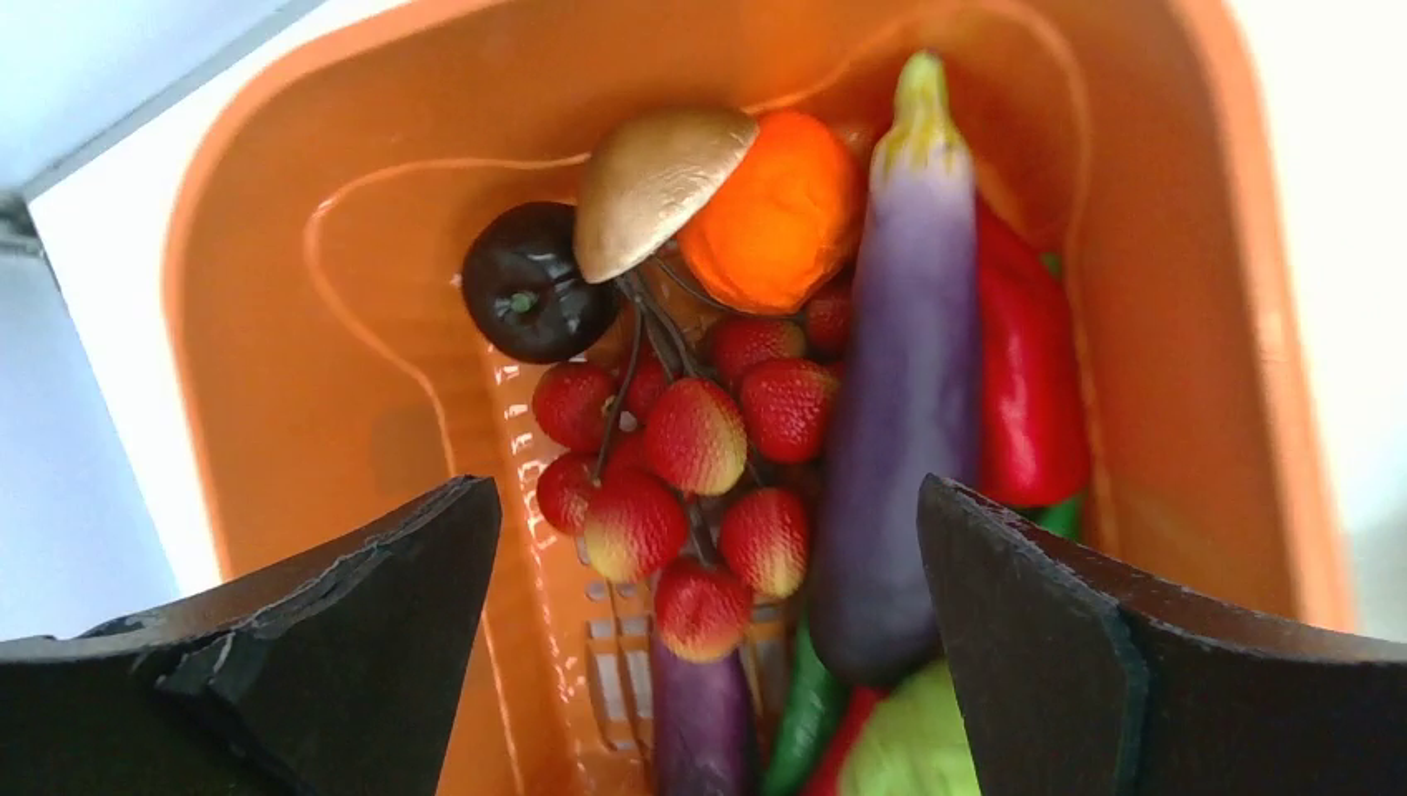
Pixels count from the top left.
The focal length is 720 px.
- Sorting the purple eggplant and the mushroom by pixel row counted from the top, largest first, which ends up first in the list: the mushroom or the purple eggplant?
- the purple eggplant
- Reading the picture downward from its upper edge, which comes last, the mushroom or the red pepper at (1029, 365)?
- the red pepper
- From the camera's view, which side of the red pepper at (1029, 365) should I push, right or left, to slide it away from the dark plum?
- left
